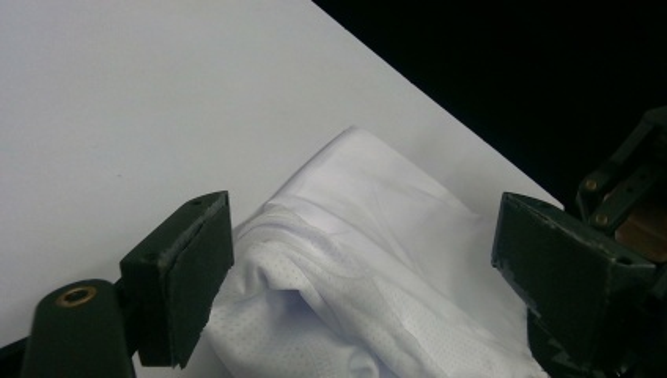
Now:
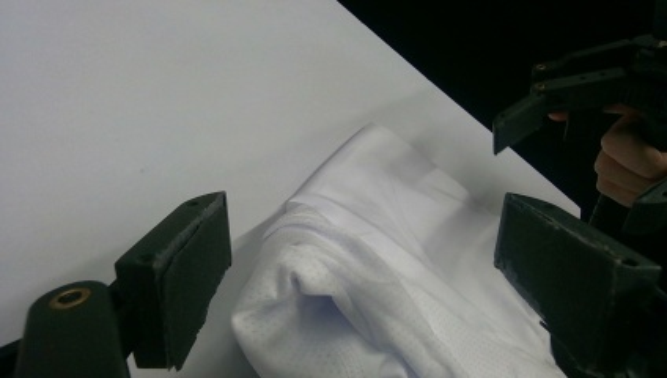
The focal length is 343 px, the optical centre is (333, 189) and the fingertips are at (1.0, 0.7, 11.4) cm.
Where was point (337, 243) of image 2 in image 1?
[308, 240]
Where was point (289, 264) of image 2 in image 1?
[255, 260]
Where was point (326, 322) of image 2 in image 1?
[297, 317]
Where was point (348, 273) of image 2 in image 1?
[316, 268]
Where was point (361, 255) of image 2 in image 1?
[331, 252]
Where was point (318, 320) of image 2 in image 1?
[289, 315]
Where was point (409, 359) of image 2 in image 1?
[378, 351]
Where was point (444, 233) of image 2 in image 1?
[423, 232]
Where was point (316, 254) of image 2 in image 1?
[284, 250]
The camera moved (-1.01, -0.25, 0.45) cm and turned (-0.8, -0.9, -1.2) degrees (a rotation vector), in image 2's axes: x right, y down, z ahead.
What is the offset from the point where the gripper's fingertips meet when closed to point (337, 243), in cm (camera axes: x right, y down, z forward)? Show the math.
Same point in image 1: (308, 240)
Lens distortion: small
Without the rotation = (308, 240) rotated by (0.8, 0.9, 1.2) degrees = (312, 235)
Disparity in x = 312 − 337 = -25 px
Pixels from centre = 312 − 333 = -21 px
Depth = (focal length × move right − pixels from centre × move ahead) ÷ disparity = (343 × (-1.01) − (-21) × 0.45) ÷ (-25) = (-346.43 − (-9.45)) ÷ (-25) = -336.98 ÷ (-25) = 13.5 cm
Right of the camera = (x − centre x) × depth ÷ focal length = (337 − 333) × 13.5 ÷ 343 = 0.2 cm
Down from the camera = (y − centre y) × depth ÷ focal length = (243 − 189) × 13.5 ÷ 343 = 2.1 cm
From the fingertips = (right, down, depth) − fingertips = (0.2, 2.1, 13.5) − (1.0, 0.7, 11.4) = (-0.8, 1.4, 2.1) cm
Is that point where the fingertips would close? no
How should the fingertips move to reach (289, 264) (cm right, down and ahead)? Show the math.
Same point in image 1: (255, 260)
Lens distortion: small
Without the rotation = (255, 260) rotated by (0.8, 0.9, 1.2) degrees = (259, 253)
Disparity in x = 259 − 289 = -30 px
Pixels from centre = 259 − 333 = -74 px
Depth = (focal length × move right − pixels from centre × move ahead) ÷ disparity = (343 × (-1.01) − (-74) × 0.45) ÷ (-30) = (-346.43 − (-33.3)) ÷ (-30) = -313.13 ÷ (-30) = 10.4 cm
Right of the camera = (x − centre x) × depth ÷ focal length = (289 − 333) × 10.4 ÷ 343 = -1.3 cm
Down from the camera = (y − centre y) × depth ÷ focal length = (264 − 189) × 10.4 ÷ 343 = 2.3 cm
From the fingertips = (right, down, depth) − fingertips = (-1.3, 2.3, 10.4) − (1.0, 0.7, 11.4) = (-2.3, 1.6, -1.0) cm
Is that point where the fingertips would close? maybe
